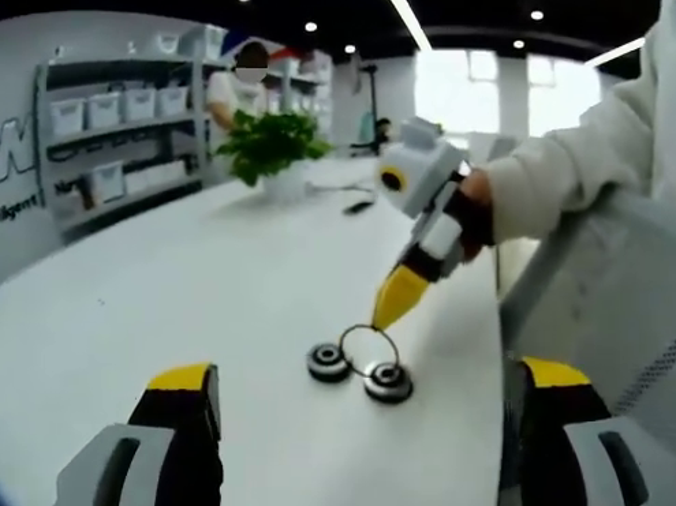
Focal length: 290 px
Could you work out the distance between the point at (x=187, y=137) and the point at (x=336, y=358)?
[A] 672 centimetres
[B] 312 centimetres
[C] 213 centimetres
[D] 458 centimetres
B
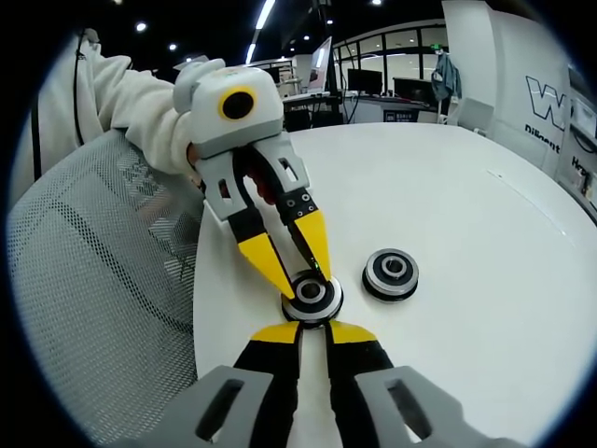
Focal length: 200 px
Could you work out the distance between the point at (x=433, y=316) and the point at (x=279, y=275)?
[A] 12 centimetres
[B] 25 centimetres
A
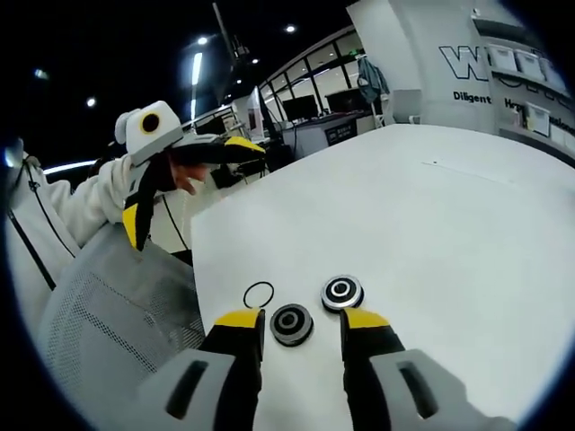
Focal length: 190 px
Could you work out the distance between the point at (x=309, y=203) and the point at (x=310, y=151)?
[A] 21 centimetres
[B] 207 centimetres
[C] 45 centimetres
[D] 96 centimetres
B
